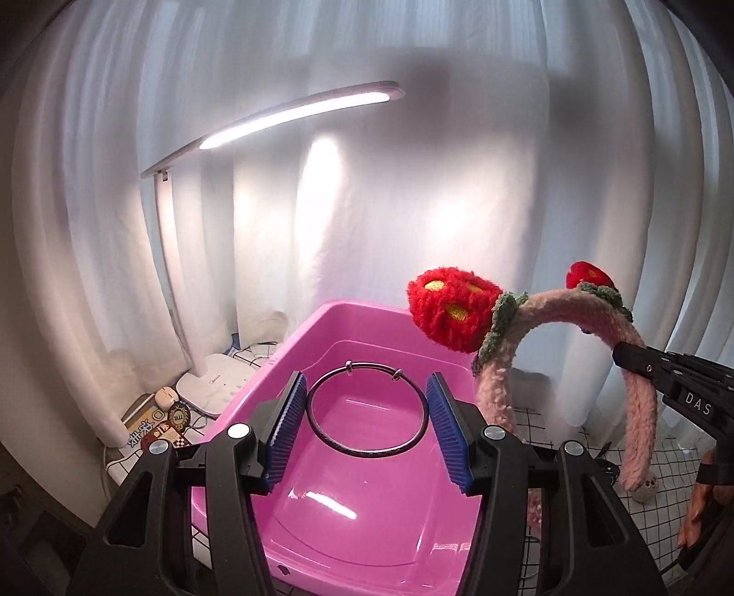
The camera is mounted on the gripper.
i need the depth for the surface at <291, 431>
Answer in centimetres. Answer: 9.2 cm
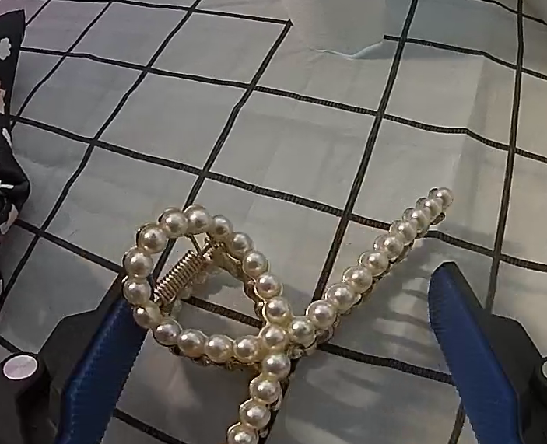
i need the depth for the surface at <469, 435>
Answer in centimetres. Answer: 10.7 cm
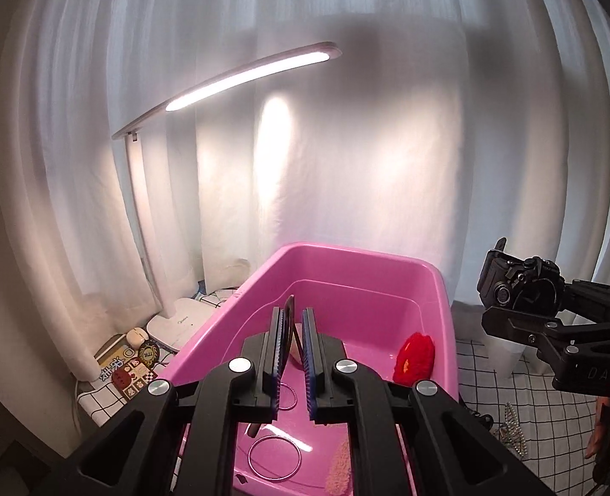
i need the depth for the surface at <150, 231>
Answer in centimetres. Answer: 40.3 cm
